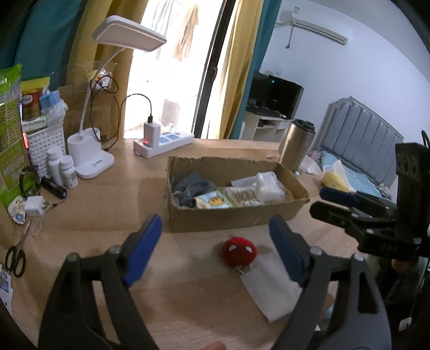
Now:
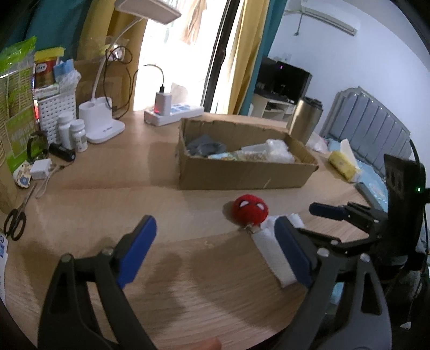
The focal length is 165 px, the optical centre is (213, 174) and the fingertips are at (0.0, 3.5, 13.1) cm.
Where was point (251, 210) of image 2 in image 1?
[239, 254]
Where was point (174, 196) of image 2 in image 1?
[165, 240]
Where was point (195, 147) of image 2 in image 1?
[183, 188]
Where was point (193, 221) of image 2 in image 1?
[184, 265]
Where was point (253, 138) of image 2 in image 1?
[243, 171]
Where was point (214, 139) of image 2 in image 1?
[203, 177]
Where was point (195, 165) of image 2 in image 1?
[183, 214]
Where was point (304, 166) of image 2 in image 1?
[294, 202]
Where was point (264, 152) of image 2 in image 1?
[254, 187]
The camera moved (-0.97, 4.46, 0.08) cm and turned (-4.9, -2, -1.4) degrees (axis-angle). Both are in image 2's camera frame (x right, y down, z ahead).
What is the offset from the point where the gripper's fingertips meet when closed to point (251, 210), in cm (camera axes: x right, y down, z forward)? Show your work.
Same point in image 1: (239, 254)
Lens distortion: too large to triangulate
Depth ~ 21.2 cm
Right of the camera ~ 5.0 cm
Down from the camera ~ 4.9 cm
From the fingertips = (right, down, depth) - fingertips = (5.0, 4.9, 21.2) - (0.0, 3.5, 13.1) = (5.0, 1.4, 8.1) cm
Is that point where the fingertips would close? no
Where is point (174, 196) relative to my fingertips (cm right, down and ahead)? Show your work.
Same point in image 1: (165, 240)
Lens distortion: too large to triangulate
Depth ~ 23.4 cm
Right of the camera ~ -5.7 cm
Down from the camera ~ 3.3 cm
From the fingertips = (right, down, depth) - fingertips = (-5.7, 3.3, 23.4) - (0.0, 3.5, 13.1) = (-5.7, -0.2, 10.3) cm
Is that point where the fingertips would close? no
